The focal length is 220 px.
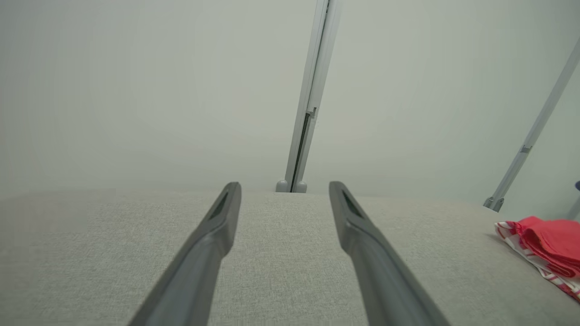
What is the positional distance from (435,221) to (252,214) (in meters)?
0.366

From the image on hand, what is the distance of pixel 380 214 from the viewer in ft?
1.386

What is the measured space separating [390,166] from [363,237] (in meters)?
0.870

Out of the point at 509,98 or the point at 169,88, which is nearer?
the point at 169,88

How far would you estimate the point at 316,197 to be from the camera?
451 mm

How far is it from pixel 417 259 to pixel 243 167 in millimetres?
556

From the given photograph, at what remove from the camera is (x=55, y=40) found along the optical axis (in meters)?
0.486

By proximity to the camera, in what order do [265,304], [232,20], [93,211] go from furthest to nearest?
[232,20] → [93,211] → [265,304]

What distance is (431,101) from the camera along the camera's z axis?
30.74 inches

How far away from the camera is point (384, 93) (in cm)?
72.8

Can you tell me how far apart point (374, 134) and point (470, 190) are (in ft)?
2.074

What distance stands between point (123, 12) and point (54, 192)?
0.443 m

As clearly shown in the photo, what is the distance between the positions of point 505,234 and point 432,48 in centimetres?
59.9

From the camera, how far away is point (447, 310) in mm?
242

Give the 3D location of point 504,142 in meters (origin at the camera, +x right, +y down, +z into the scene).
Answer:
(0.938, -0.140, 0.942)

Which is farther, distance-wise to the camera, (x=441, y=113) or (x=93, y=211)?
(x=441, y=113)

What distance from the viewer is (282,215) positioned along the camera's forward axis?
1.192 ft

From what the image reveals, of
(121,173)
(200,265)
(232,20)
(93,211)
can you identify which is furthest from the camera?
(121,173)

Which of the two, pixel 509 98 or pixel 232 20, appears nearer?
pixel 232 20

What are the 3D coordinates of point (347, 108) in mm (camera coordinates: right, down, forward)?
(186, -213, 726)

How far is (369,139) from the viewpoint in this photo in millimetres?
790

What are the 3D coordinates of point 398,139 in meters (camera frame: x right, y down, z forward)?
(0.398, -0.128, 0.817)

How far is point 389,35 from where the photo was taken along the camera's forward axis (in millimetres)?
655
